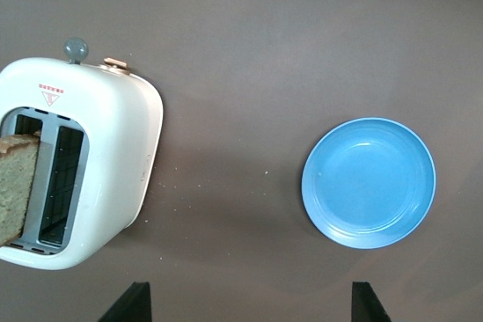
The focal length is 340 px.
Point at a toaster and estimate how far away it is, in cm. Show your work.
Pixel: (98, 114)
Endpoints: (76, 39), (76, 264)
Size in the image = 264 - 39 = 225 px
Actual size ≈ 23.8 cm
Depth = focal length · actual size / size in the image = 340 · 23.8 / 225 = 36.0 cm
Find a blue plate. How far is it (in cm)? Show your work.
Pixel: (369, 171)
Endpoints: (302, 183), (435, 183)
Size in the image = 435 - 302 = 133 px
Actual size ≈ 20.0 cm
Depth = focal length · actual size / size in the image = 340 · 20.0 / 133 = 51.1 cm
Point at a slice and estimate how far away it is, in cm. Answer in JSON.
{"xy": [13, 152], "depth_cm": 31.4}
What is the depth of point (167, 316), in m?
0.56
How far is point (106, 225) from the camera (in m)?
0.39
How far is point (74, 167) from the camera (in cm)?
40.0
